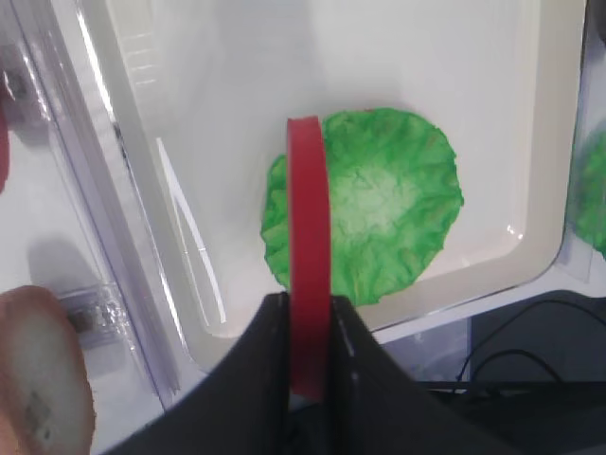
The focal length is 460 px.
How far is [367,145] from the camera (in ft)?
0.818

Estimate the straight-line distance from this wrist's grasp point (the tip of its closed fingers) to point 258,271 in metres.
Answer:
0.163

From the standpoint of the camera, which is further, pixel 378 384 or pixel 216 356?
pixel 216 356

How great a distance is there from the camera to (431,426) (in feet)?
0.211

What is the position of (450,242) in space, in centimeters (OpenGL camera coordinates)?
(10.0, -2.4, -31.8)

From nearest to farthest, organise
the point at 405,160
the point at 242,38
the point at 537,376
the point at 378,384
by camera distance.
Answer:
the point at 378,384
the point at 242,38
the point at 405,160
the point at 537,376

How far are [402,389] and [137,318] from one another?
0.226 meters

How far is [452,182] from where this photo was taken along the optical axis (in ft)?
0.890

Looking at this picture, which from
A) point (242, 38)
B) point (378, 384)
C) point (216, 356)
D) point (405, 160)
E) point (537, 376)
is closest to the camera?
point (378, 384)

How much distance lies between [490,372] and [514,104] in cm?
55.9

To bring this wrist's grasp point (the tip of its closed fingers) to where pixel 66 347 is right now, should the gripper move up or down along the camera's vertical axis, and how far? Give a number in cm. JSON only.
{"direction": "down", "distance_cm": 4.3}

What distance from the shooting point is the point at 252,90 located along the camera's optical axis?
23.9 cm

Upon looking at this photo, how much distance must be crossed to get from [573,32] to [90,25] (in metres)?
0.254

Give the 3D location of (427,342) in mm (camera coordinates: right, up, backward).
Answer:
(174, -192, -658)

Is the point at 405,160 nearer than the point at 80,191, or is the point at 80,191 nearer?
the point at 80,191

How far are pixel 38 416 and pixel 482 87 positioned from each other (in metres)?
0.279

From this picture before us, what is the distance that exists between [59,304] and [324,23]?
20.0cm

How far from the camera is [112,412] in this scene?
291 millimetres

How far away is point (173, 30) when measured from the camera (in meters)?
0.220

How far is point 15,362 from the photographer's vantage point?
18.6cm

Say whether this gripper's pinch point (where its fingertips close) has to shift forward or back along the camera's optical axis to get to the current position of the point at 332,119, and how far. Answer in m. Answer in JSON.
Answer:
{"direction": "forward", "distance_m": 0.118}

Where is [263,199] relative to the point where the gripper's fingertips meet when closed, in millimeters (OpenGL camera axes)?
(-24, 32, -143)

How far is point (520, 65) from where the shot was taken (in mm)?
279

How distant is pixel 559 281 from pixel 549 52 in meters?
0.182

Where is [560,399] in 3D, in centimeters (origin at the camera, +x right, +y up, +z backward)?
(26.4, -19.9, -48.3)

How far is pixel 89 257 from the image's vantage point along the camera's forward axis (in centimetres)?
25.0

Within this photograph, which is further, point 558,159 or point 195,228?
point 558,159
